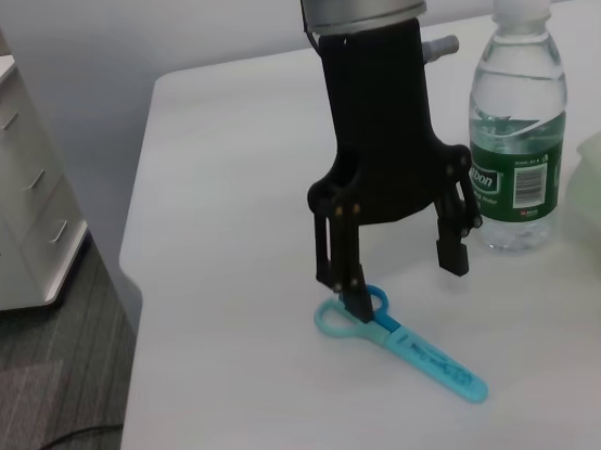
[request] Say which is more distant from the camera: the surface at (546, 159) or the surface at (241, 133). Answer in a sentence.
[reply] Seen from the camera, of the surface at (546, 159) and the surface at (241, 133) the further one is the surface at (241, 133).
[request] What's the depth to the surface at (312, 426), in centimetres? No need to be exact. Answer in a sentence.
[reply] The z-distance from the camera to the surface at (312, 426) is 37 cm.
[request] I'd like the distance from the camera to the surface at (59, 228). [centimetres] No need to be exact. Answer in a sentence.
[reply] In this image, the depth of the surface at (59, 228) is roughly 177 cm.
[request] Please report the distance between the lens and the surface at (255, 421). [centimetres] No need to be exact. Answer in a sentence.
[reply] Along the camera's viewing axis, the surface at (255, 421) is 38 cm out.
